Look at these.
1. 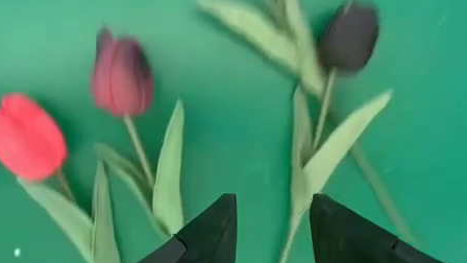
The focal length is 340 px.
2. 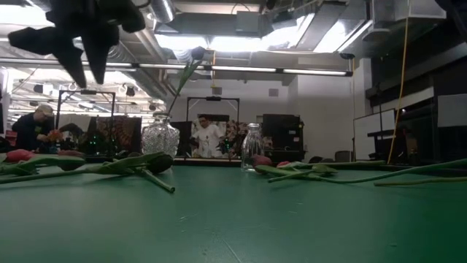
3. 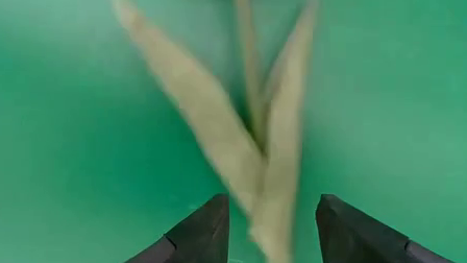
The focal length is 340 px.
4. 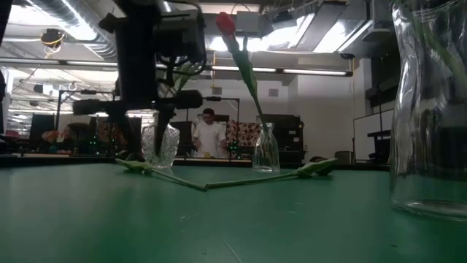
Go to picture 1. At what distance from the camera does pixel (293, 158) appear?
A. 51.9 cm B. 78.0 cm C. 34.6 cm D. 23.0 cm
D.
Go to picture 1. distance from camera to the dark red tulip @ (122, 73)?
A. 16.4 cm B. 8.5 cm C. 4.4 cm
A.
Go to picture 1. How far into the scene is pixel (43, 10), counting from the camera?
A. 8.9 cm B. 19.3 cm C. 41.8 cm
B.
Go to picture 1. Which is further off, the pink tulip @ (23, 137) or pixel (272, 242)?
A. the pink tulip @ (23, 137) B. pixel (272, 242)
B.
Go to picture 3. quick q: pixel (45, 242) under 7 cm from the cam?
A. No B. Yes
A.
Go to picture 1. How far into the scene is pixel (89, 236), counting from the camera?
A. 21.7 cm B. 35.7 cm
A.
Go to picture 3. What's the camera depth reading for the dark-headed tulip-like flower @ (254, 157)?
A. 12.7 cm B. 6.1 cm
A.
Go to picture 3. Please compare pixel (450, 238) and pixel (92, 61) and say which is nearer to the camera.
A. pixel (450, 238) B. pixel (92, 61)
B.
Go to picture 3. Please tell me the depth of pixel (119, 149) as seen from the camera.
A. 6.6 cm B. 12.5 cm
B.
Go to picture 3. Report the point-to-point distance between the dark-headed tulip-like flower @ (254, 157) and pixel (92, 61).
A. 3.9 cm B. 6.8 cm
B.
